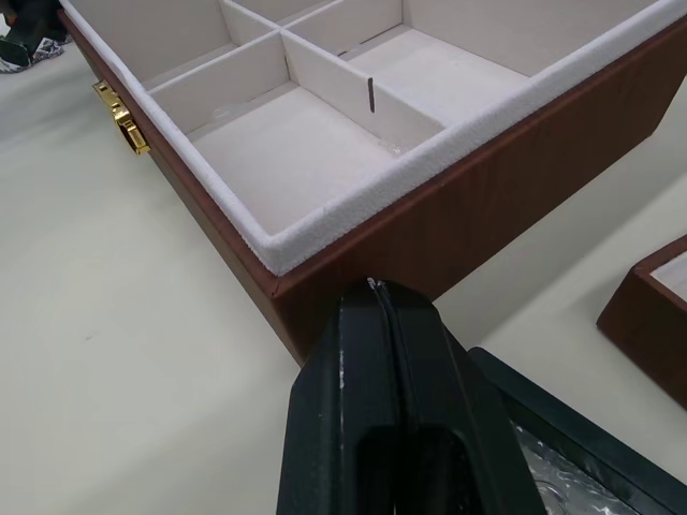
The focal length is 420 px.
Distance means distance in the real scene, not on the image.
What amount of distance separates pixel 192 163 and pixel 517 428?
0.341 ft

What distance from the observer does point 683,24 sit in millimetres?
127

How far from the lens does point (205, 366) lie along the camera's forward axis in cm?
13.3

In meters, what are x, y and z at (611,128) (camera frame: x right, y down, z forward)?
(0.088, -0.042, 0.135)

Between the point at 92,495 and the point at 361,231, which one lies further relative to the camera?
the point at 92,495

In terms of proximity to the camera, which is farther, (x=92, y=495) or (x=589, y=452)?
(x=92, y=495)

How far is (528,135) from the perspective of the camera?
0.106 metres

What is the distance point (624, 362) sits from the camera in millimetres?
113

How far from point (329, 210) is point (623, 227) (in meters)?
0.113

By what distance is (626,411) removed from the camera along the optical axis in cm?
10.6

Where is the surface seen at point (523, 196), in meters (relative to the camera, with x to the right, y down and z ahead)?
(0.056, -0.018, 0.128)

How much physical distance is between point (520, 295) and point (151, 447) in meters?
0.118

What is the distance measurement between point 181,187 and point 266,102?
0.338ft

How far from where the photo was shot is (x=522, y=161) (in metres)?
0.112

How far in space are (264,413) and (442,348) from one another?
72 mm

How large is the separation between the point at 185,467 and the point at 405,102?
134 millimetres

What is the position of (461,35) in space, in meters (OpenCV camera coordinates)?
(0.060, -0.111, 0.209)

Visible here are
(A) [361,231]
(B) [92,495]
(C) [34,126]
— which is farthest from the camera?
(C) [34,126]

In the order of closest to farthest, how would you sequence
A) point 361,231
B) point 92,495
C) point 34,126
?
point 361,231, point 92,495, point 34,126

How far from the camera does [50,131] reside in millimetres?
240

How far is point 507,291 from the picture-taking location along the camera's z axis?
13.2 cm

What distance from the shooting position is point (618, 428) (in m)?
0.103
